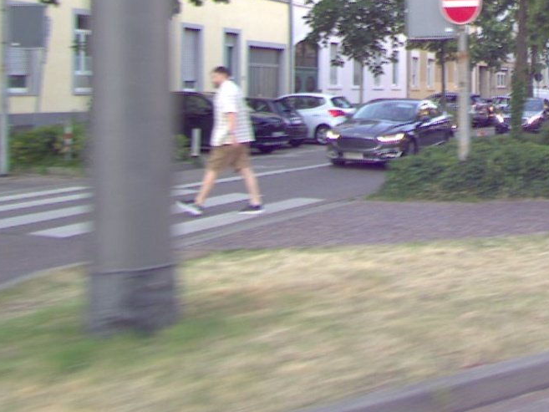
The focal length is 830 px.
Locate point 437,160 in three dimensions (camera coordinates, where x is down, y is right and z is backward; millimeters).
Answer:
(-626, 2490, -12687)

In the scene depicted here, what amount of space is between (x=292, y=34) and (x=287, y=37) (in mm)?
286

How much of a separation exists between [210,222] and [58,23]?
53.4ft

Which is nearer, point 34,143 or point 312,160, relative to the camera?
point 34,143

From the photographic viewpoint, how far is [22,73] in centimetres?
2420

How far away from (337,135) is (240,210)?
259 inches

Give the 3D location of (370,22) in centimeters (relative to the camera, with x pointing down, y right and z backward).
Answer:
(-606, 324, -2832)

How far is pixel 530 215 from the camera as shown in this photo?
9.70 m

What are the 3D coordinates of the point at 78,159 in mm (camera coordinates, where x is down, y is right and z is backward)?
(-916, -3577, -17022)

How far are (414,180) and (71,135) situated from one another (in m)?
7.81

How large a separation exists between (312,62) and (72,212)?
27445 mm

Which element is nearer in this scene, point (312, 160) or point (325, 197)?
point (325, 197)

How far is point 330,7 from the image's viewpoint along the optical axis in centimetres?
2744

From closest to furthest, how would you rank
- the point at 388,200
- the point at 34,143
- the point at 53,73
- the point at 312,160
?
the point at 388,200 < the point at 34,143 < the point at 312,160 < the point at 53,73

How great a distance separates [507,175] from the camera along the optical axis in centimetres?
1192

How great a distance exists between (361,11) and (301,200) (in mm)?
16561

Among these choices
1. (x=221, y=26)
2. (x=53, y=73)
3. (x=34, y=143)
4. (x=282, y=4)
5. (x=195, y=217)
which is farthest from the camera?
(x=282, y=4)

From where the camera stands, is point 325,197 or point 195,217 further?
point 325,197

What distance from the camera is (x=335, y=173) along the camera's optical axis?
1616 centimetres

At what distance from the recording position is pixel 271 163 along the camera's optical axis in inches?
736

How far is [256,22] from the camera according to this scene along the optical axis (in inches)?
1317

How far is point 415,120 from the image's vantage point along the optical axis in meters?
17.8

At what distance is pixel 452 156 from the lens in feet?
41.5
